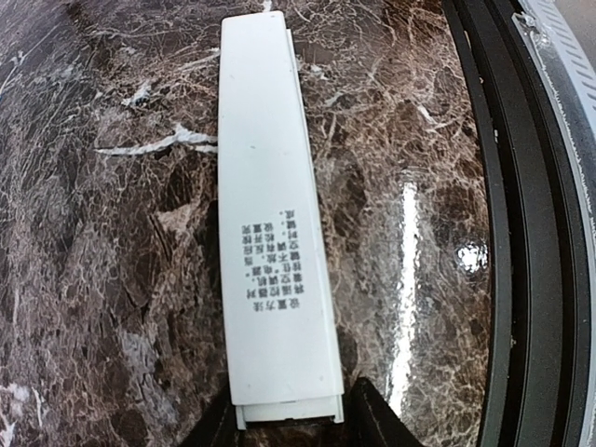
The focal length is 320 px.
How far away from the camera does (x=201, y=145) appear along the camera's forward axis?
5.16 inches

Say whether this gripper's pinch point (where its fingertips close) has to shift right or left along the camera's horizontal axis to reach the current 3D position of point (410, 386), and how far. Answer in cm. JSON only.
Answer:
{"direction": "right", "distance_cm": 3.9}

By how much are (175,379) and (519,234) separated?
0.481ft

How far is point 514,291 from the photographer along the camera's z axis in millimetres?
103

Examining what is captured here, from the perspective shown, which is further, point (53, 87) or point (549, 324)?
point (53, 87)

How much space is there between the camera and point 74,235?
121 millimetres

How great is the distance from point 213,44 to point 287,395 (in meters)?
0.170

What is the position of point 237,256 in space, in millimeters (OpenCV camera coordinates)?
(-14, 9, 85)

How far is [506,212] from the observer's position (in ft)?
0.372

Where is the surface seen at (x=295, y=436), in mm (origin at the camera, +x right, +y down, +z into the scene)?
(2, 71, 92)

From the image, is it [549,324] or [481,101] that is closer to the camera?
[549,324]

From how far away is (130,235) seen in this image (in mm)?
119

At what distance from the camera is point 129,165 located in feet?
0.428

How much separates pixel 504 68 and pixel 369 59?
8.5 cm

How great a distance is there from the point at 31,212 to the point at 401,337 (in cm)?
17.9

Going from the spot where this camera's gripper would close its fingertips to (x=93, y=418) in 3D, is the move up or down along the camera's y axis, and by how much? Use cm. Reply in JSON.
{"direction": "down", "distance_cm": 2.3}

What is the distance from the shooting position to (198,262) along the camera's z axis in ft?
0.374

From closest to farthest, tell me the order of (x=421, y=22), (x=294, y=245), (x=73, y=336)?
1. (x=294, y=245)
2. (x=73, y=336)
3. (x=421, y=22)

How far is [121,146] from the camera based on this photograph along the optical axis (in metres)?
0.135

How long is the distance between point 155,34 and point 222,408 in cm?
20.1

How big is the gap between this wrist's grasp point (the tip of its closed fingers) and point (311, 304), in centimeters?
3.7

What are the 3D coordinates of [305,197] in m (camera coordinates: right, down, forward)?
(0.004, -0.008, 0.089)

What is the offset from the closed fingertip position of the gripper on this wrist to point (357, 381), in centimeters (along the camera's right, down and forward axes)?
(2.0, -0.2, 0.5)

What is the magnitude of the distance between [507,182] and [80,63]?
0.257 metres

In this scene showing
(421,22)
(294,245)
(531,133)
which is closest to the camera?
(294,245)

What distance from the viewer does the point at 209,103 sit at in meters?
0.139

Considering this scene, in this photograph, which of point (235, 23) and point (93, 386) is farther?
point (235, 23)
